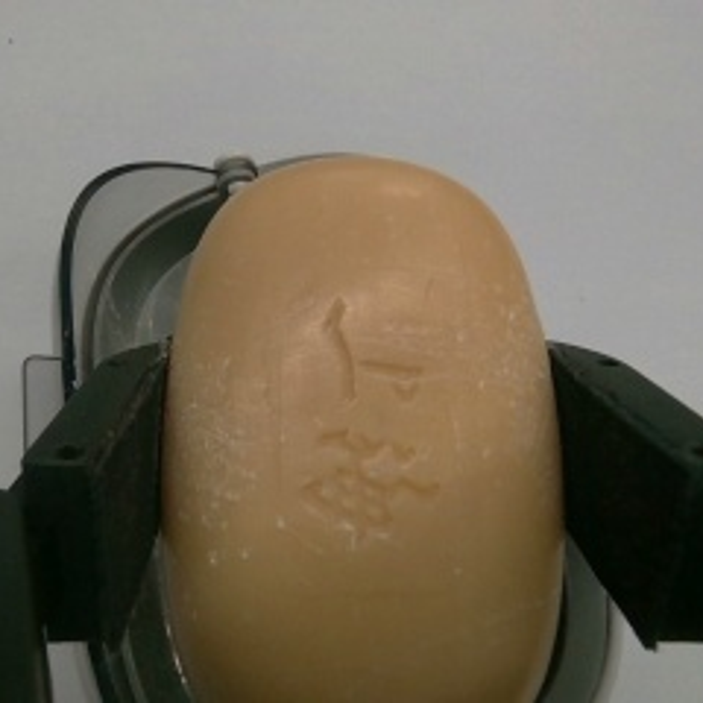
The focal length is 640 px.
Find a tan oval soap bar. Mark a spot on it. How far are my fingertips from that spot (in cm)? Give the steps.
Where the fingertips would meet: at (341, 394), depth ≈ 11.4 cm
Tan oval soap bar: at (361, 490), depth ≈ 7.2 cm
Ahead = object depth − fingertip depth = 7.2 − 11.4 = -4.2 cm
Right of the fingertips ≈ -0.1 cm
Down from the fingertips ≈ 0.8 cm
Straight-line distance = √(ahead² + right² + down²) = √((-4.2)² + (-0.1)² + 0.8²) = 4.3 cm
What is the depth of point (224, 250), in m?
0.088
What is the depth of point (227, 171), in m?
0.145
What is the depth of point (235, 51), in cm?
23.7
